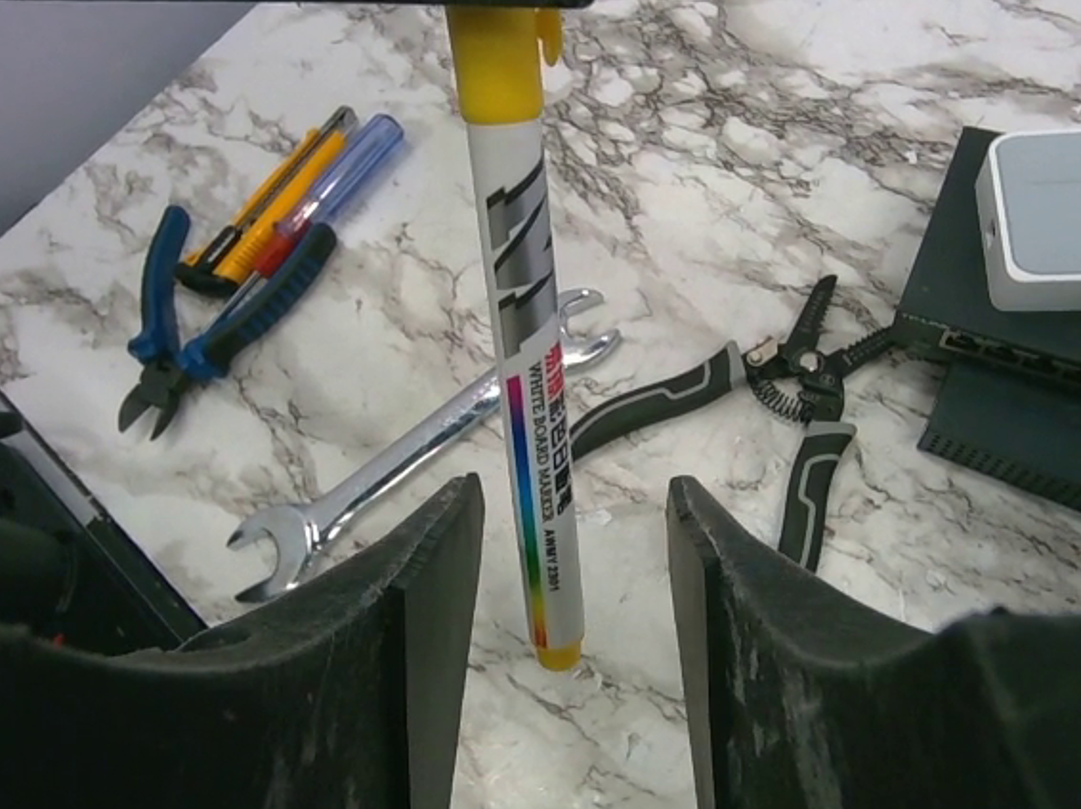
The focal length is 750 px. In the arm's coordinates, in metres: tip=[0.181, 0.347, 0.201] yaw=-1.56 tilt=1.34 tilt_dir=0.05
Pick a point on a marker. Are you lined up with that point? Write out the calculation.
Marker: pixel (495, 41)
Spot straight below the gripper: (572, 496)
Error right in the image ≈ 0.010 m (measured in the arm's xy plane; from this camera angle, the point appears left of the landing spot)
Error up in the image ≈ 0.028 m
Image right, in the arm's axes = (cos(yaw), sin(yaw)) = (cos(-1.56), sin(-1.56)) = (0.011, -1.000)
Image up, in the arm's axes = (-sin(yaw), cos(yaw)) = (1.000, 0.011)
Move = error right × image right + error up × image up = 0.010 × (0.011, -1.000) + 0.028 × (1.000, 0.011) = (0.028, -0.010) m
Target = tip + move = (0.181, 0.347) + (0.028, -0.010) = (0.209, 0.337) m
Length of the move = √(0.028² + (-0.010)²) = 0.030 m
Lined up (within 0.02 m)? 0.030 ≥ 0.02, so no
